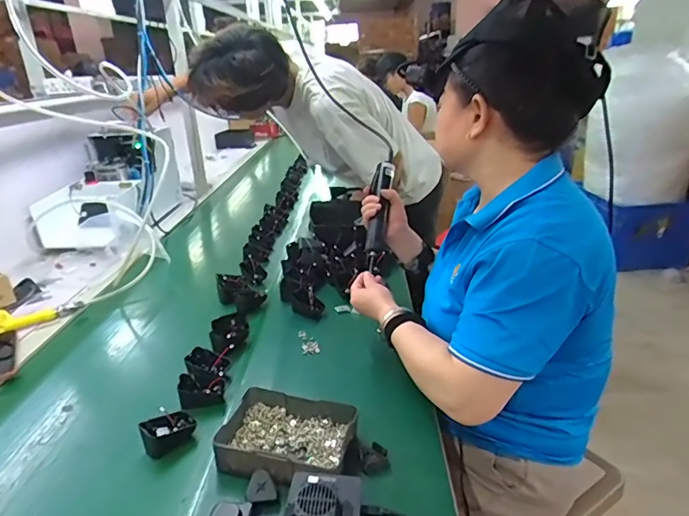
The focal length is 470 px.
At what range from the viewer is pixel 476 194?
80.7 centimetres

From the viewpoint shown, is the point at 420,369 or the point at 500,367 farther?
the point at 420,369

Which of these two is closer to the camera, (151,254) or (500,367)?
(500,367)

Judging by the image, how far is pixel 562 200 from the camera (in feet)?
2.116

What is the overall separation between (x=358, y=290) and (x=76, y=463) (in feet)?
1.566

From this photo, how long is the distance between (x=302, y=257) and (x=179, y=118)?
94.4cm

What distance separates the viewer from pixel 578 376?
69.0 cm

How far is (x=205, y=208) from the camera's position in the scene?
71.97 inches

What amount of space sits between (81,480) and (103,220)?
0.828m

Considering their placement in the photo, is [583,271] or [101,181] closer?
[583,271]

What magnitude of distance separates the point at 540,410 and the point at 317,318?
437 mm

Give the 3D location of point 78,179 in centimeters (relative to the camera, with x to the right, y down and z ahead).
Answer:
(-80.8, -23.8, 142.6)

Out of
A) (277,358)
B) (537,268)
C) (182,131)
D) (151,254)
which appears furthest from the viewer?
(182,131)

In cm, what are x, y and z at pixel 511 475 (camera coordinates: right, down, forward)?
(24.9, 32.4, 70.0)

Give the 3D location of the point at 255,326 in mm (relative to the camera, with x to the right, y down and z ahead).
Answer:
(-173, 134, 918)

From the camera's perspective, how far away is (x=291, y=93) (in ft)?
4.318

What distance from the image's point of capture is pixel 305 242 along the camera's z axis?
113.9 centimetres

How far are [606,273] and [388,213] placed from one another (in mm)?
416

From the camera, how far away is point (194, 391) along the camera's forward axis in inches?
27.75

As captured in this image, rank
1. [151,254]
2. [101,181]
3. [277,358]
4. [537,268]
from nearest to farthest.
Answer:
[537,268]
[277,358]
[151,254]
[101,181]

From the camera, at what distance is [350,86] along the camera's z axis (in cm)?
132.5

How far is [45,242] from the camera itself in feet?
4.209

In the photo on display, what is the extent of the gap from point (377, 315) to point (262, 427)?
0.830ft
